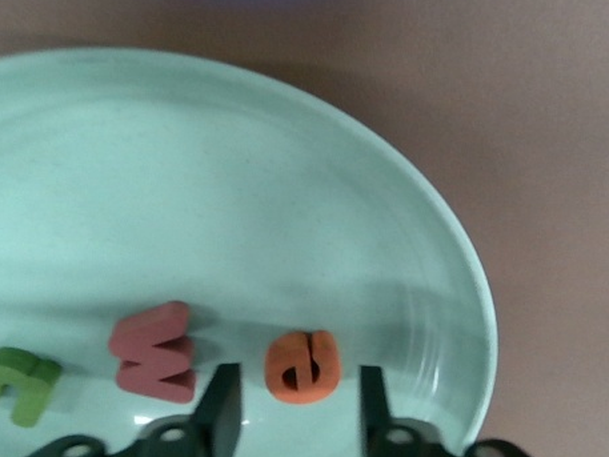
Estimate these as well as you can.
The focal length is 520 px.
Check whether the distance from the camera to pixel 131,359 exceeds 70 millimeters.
Yes

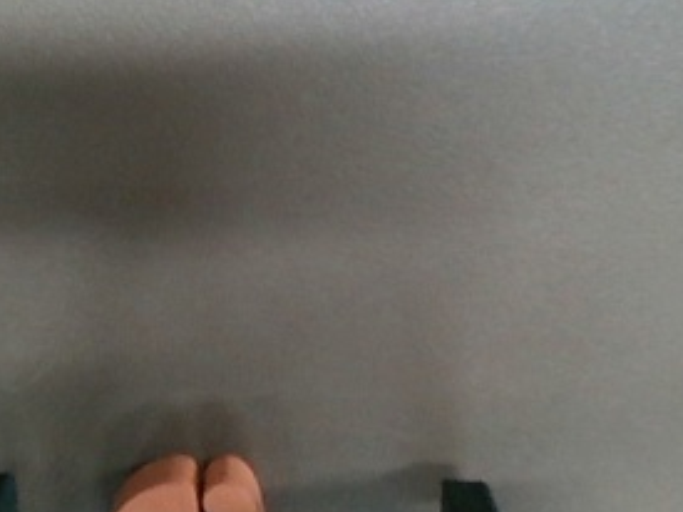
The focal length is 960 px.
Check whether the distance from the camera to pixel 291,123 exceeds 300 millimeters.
No

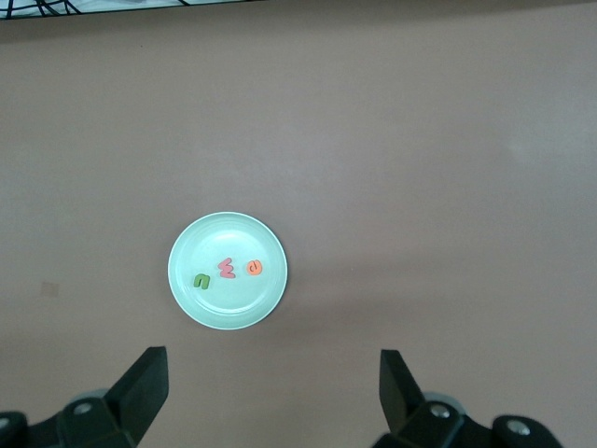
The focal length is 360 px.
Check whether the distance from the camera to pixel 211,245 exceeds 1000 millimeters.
No

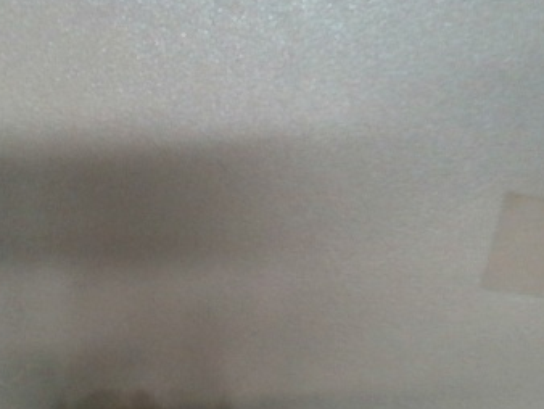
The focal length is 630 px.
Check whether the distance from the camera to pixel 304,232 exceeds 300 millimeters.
No

